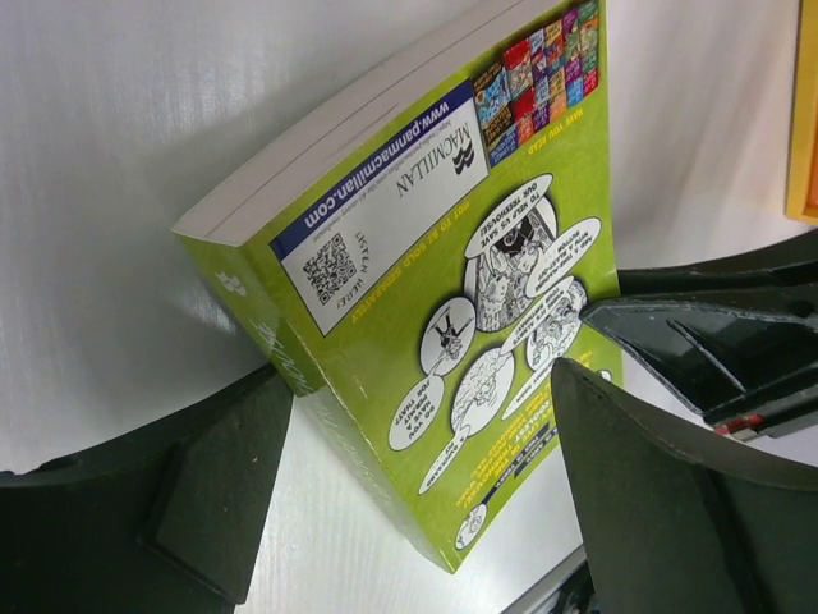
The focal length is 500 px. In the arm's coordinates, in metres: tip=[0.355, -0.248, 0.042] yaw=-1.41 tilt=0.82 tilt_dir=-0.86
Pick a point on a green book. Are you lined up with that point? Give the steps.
Green book: at (410, 262)
Spot straight below the gripper: (415, 370)
Gap right in the image ≈ -0.002 m
Gap up in the image ≈ 0.036 m
Image right, in the arm's axes = (cos(yaw), sin(yaw)) = (cos(-1.41), sin(-1.41)) = (0.160, -0.987)
Image up, in the arm's axes = (-sin(yaw), cos(yaw)) = (0.987, 0.160)
Move = gap right × image right + gap up × image up = -0.002 × (0.160, -0.987) + 0.036 × (0.987, 0.160) = (0.035, 0.008) m
New position = tip + move = (0.355, -0.248) + (0.035, 0.008) = (0.390, -0.240) m
Distance to move = √(0.035² + 0.008²) = 0.036 m
Lined up (within 0.02 m)? 0.036 ≥ 0.02, so no
